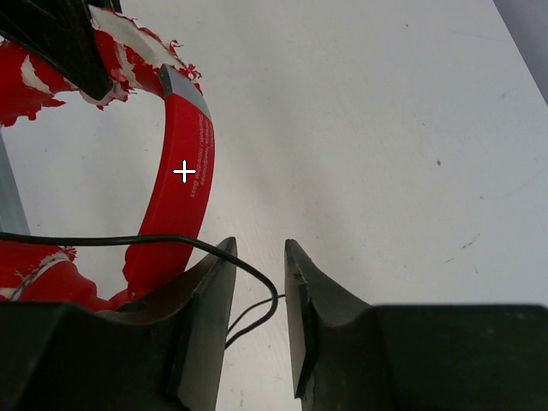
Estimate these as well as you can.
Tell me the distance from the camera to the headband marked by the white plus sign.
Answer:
About 4.4 inches.
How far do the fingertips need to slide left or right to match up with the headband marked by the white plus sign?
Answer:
Left: 0.9 inches.
